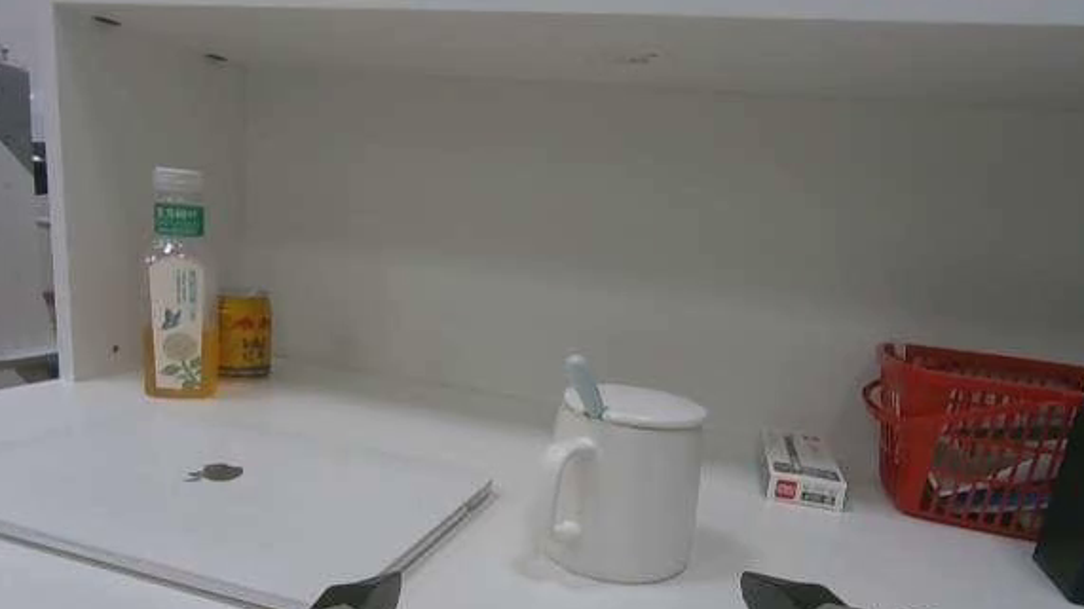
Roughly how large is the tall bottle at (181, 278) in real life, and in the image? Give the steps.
Physical size ≈ 20.1 cm
Edge pixels: (181, 169), (181, 397)
Size in the image = 397 - 169 = 228 px
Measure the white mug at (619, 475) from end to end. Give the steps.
Physical size ≈ 11.3 cm
Edge pixels: (604, 580), (633, 387)
Size in the image = √((633 - 604)² + (580 - 387)²) = 195 px
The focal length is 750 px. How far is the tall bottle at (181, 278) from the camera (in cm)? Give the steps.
Distance = focal length · physical size / size in the image = 750 · 20.1 / 228 = 66.1 cm
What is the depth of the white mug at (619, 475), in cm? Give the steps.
Distance = focal length · physical size / size in the image = 750 · 11.3 / 195 = 43.5 cm
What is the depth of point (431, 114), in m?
0.785
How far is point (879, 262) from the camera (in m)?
0.685
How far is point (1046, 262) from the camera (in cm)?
64.6
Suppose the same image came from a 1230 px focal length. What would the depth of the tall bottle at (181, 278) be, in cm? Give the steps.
Distance = focal length · physical size / size in the image = 1230 · 20.1 / 228 = 108.4 cm
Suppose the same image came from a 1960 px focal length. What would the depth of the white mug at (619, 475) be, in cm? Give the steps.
Distance = focal length · physical size / size in the image = 1960 · 11.3 / 195 = 113.6 cm
